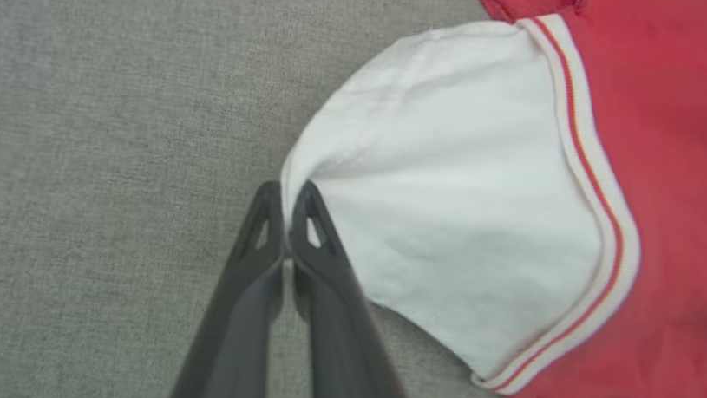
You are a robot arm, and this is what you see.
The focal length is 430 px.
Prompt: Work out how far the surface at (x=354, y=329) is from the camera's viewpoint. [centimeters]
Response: 7.0 centimeters

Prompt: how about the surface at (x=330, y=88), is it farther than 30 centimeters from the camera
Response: no

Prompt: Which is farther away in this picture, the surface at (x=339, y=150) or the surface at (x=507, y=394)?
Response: the surface at (x=507, y=394)

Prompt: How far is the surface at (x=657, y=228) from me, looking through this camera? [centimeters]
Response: 18.0 centimeters

